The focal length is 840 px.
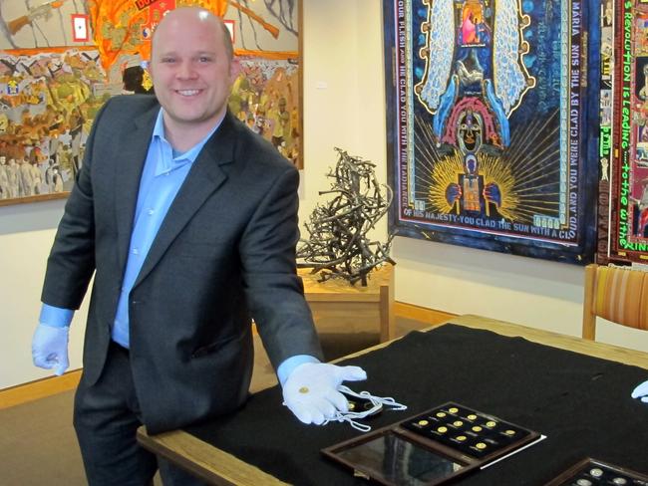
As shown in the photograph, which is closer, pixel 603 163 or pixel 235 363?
pixel 235 363

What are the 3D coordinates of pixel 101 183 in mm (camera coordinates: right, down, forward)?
(-502, -134, 1891)

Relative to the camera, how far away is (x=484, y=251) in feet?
14.5

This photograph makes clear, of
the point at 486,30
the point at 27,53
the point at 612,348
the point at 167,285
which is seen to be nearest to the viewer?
the point at 167,285

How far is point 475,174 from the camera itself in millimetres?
4316

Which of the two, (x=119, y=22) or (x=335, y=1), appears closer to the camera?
(x=119, y=22)

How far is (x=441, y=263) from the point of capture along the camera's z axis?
4.66m

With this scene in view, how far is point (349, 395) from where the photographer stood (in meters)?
1.76

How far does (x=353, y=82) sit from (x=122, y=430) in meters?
3.36

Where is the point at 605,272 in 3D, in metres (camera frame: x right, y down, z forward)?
(0.82, 0.09, 2.45)

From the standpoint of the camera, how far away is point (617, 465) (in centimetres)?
145

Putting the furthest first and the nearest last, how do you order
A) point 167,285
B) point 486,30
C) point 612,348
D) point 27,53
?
point 486,30 → point 27,53 → point 612,348 → point 167,285

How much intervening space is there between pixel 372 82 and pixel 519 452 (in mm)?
3568

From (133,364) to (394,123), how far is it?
311cm

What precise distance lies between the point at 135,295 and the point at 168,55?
1.69 ft

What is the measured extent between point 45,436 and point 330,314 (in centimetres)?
196

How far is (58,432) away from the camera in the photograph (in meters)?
3.39

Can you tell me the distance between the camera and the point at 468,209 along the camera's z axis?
14.4 ft

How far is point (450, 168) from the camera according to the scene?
4418 millimetres

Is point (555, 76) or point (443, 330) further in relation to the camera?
point (555, 76)

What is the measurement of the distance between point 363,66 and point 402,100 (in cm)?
43

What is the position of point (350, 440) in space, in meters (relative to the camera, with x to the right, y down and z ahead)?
(0.05, 0.36, 1.55)

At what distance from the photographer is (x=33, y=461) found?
123 inches
